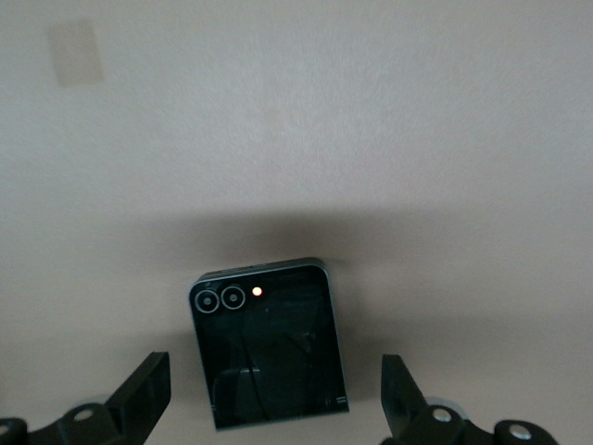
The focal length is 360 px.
Find the depth of the black flip phone. No need to be exact. -> about 17 centimeters
How far is the point at (162, 422) from where the picture was taken? No need to be exact. -> about 20 centimeters
distance from camera to the point at (143, 189)? No need to be exact. -> about 18 centimeters
